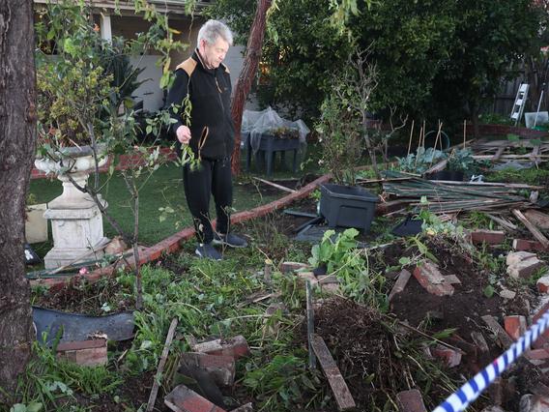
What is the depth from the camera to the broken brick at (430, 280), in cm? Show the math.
Edges: (419, 261), (449, 296)
Physical span across the line of sight ≈ 29.2 cm
Apparent span = √((449 − 419)² + (296 − 261)²) = 46 px
Focal length ≈ 590 px
Depth = focal length × physical span ÷ apparent span = 590 × 29.2 ÷ 46 = 374.5 cm
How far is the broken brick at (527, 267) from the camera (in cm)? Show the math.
Edges: (508, 275), (543, 261)
Physical span across the line of sight ≈ 28.7 cm
Apparent span = √((543 − 508)² + (275 − 261)²) = 38 px
Depth = focal length × physical span ÷ apparent span = 590 × 28.7 ÷ 38 = 445.6 cm
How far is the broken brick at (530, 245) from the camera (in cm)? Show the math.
Edges: (512, 244), (548, 246)
Physical span across the line of sight ≈ 31.9 cm
Apparent span = √((548 − 512)² + (246 − 244)²) = 36 px
Depth = focal length × physical span ÷ apparent span = 590 × 31.9 ÷ 36 = 522.8 cm
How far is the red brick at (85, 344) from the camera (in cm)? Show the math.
Edges: (57, 348), (107, 342)
Physical span across the line of sight ≈ 25.0 cm
Apparent span = √((107 − 57)² + (348 − 342)²) = 50 px
Depth = focal length × physical span ÷ apparent span = 590 × 25.0 ÷ 50 = 295.0 cm
